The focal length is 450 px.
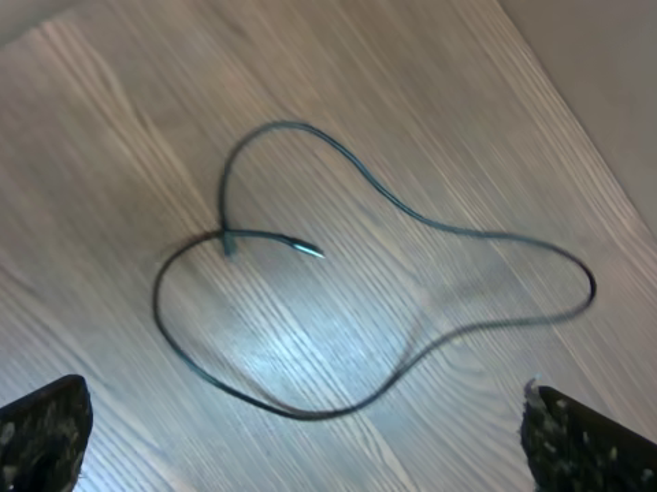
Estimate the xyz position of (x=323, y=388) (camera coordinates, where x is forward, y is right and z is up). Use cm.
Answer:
(42.2, -0.5, -13.6)

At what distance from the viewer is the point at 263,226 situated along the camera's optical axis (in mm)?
416

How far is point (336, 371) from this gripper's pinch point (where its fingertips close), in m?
0.342

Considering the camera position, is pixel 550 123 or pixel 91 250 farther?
pixel 550 123

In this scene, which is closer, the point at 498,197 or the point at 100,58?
the point at 100,58

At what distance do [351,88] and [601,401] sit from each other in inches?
16.93

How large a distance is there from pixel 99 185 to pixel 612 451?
16.13 inches

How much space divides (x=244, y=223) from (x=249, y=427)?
18.8cm

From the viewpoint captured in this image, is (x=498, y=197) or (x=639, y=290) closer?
(x=498, y=197)

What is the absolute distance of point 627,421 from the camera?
49.7 centimetres

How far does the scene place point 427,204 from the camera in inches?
17.89

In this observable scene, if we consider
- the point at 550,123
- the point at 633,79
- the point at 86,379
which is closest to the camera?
the point at 86,379

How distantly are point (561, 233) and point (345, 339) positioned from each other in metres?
0.266

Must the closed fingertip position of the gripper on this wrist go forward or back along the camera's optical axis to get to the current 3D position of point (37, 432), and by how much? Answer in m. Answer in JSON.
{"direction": "back", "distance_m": 0.020}

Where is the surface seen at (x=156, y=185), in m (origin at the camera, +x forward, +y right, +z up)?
(0.396, -0.155, 0.055)

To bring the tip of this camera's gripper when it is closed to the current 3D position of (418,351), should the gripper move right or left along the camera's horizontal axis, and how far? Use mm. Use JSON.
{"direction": "right", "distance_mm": 93}

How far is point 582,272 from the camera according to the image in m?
0.493

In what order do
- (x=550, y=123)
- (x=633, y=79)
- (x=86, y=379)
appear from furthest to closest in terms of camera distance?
1. (x=550, y=123)
2. (x=633, y=79)
3. (x=86, y=379)

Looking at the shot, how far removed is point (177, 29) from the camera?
1.332 feet

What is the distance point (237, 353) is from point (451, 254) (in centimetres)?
23.3

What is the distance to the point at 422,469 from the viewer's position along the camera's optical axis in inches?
17.34

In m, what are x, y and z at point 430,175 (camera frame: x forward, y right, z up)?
(0.457, 0.103, 0.072)

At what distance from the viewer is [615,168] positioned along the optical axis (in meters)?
0.498

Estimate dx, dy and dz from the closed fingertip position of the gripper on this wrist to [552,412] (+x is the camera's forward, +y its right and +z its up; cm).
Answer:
(-0.8, 4.7, 0.2)

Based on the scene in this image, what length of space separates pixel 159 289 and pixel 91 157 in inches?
5.15

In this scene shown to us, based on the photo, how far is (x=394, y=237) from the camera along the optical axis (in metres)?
0.445

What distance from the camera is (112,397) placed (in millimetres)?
379
